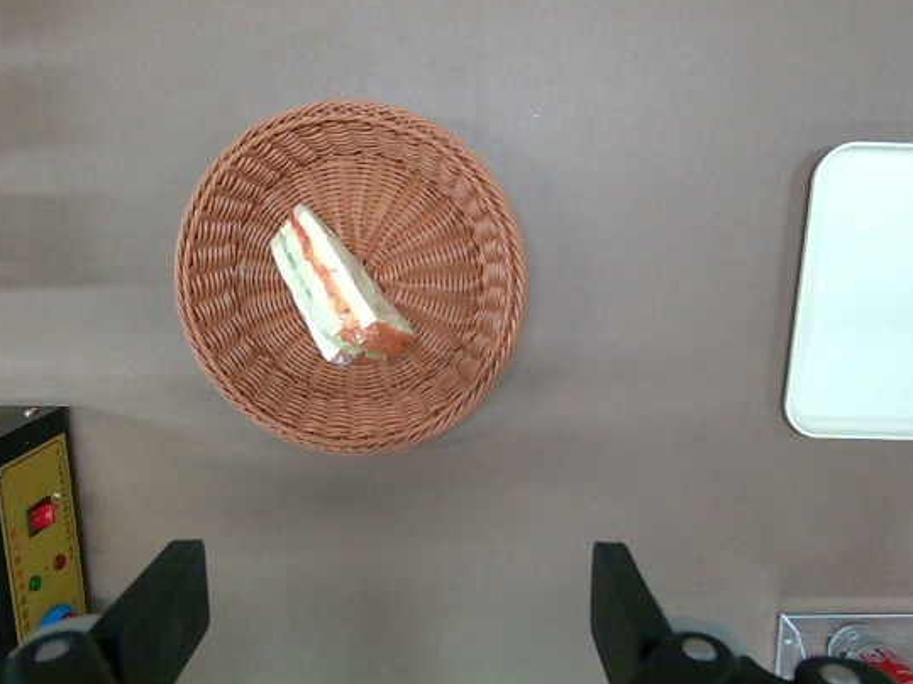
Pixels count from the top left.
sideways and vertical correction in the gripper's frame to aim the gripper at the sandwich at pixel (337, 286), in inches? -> Move 2.9 in left and 1.5 in up.
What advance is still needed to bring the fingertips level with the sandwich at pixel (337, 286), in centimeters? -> About 34.6 cm.
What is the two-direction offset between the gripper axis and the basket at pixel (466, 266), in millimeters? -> It's 26 mm right and 49 mm up in the gripper's frame.
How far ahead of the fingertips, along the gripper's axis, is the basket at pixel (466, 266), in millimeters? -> 430 mm forward.
